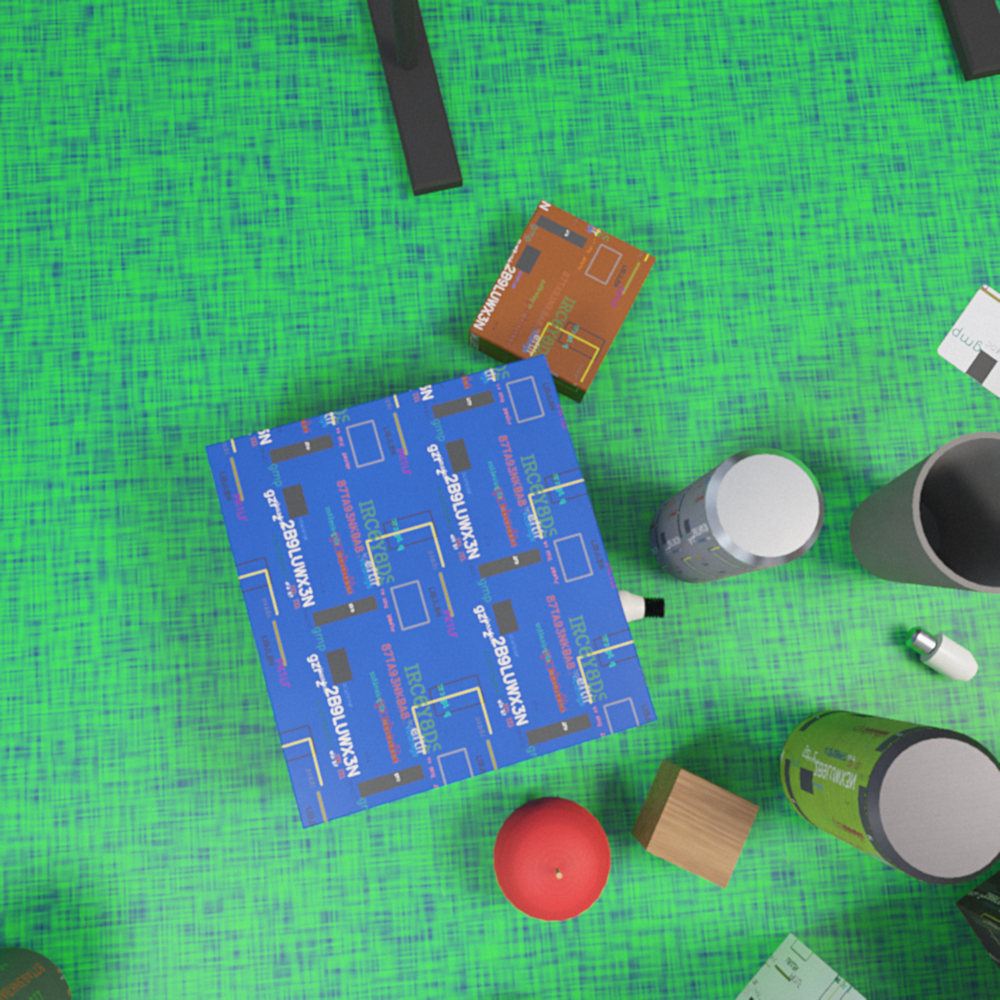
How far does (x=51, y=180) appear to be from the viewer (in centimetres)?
56.3

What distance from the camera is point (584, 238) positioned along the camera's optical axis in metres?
0.542

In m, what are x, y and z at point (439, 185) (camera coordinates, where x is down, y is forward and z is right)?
(-0.185, 0.563, -0.036)

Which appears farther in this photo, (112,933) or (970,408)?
(970,408)

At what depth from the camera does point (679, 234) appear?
0.575 meters

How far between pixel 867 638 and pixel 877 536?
7.3 centimetres

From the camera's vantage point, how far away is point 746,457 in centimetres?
41.9

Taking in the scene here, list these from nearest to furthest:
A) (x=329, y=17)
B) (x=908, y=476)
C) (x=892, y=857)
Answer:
1. (x=892, y=857)
2. (x=908, y=476)
3. (x=329, y=17)

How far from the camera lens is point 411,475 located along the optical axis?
461 millimetres

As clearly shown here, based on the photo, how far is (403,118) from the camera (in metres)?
0.566

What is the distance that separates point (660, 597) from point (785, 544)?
13.8cm

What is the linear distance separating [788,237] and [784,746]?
11.79 inches

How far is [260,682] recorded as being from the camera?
0.527m

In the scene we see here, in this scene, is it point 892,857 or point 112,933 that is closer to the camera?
point 892,857

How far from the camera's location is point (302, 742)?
1.445ft

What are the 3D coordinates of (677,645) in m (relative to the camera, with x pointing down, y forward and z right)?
(0.082, 0.539, 0.100)

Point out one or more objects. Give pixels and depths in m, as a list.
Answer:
- cup (945,520): 0.544 m
- box (427,589): 0.453 m

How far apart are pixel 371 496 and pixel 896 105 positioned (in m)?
0.415
